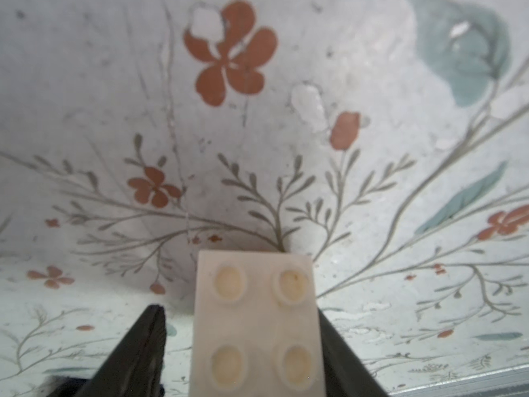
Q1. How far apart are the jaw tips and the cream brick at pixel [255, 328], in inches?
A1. Approximately 1.0 inches

